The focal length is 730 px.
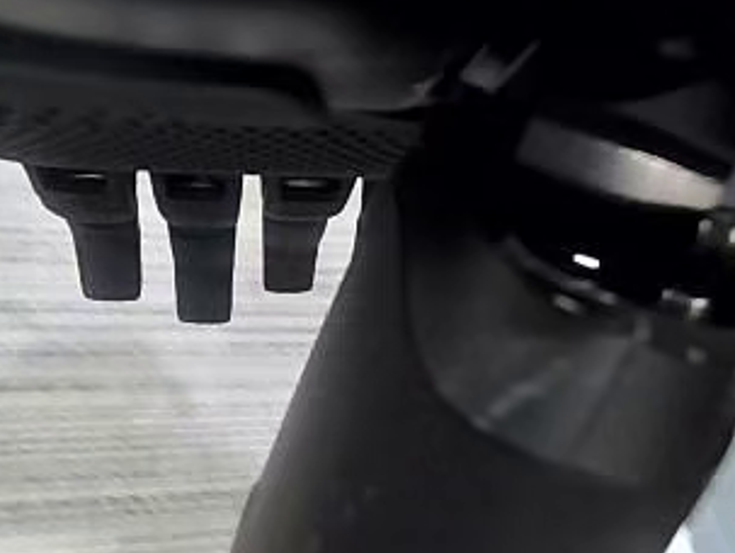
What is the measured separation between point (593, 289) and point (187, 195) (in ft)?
0.28

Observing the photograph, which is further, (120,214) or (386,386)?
(120,214)

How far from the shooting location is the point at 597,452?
0.06 m

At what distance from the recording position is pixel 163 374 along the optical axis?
1.829ft

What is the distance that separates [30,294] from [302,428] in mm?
537

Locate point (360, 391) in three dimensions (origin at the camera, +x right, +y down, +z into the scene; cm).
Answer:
(-0.1, 1.0, 6.4)

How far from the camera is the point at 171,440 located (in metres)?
0.54

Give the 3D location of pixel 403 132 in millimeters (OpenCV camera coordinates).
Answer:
(3, -13, 70)

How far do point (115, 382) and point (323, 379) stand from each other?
51.3 cm

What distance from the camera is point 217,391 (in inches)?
22.33

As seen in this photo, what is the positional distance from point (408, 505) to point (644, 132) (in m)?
0.04

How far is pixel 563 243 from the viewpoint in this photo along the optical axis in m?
0.06

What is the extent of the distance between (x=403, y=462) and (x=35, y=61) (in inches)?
1.73

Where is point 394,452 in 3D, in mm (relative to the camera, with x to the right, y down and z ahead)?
(2, 15, 61)

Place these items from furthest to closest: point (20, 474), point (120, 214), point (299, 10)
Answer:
point (20, 474) > point (120, 214) > point (299, 10)

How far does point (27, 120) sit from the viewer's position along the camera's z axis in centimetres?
7.1

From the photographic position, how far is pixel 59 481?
0.50m

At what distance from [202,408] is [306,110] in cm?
52.2

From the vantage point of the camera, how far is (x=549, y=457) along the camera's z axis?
0.185 feet

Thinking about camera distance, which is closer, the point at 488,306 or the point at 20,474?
the point at 488,306

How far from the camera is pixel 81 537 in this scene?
19.54 inches

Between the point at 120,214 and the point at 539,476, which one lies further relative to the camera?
the point at 120,214

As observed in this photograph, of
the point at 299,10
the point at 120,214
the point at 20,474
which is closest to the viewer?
the point at 299,10
